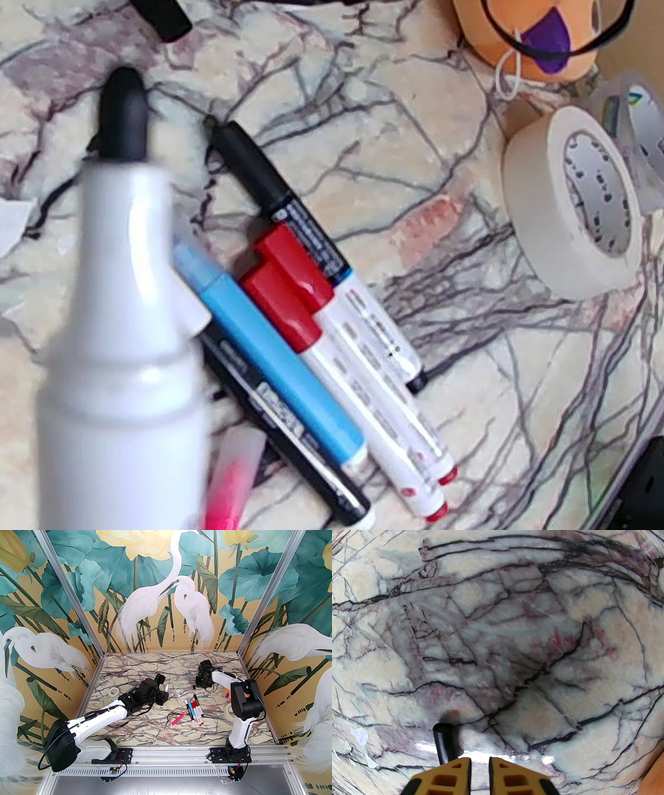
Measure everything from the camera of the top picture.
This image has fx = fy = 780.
more remote of the white-barrelled pen seen at [122, 384] and the orange toy seen at [534, 5]	orange toy
point [501, 63] depth (centimeters)	42.0
distance from camera to point [22, 516] (centimeters)	22.9
depth of point [622, 301] (centimeters)	51.3
Euclidean distance point [622, 301] to the white-barrelled pen seen at [122, 384] (centimeters)	51.0
real distance the orange toy seen at [534, 5] to point [501, 63] (centimeters)	4.0
lens-to-point [651, 342] distance (centimeters)	53.1
distance from camera to point [167, 519] (centimeters)	5.9
